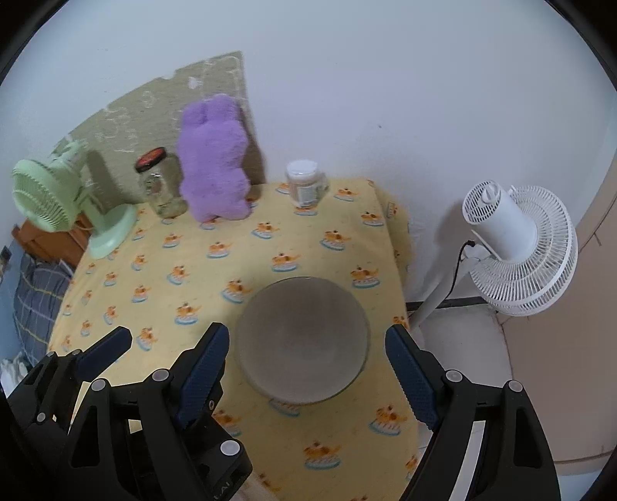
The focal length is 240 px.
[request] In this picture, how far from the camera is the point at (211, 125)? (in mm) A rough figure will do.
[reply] 309 mm
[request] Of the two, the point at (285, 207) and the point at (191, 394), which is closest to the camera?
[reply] the point at (191, 394)
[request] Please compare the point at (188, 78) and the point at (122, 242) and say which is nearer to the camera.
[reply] the point at (188, 78)
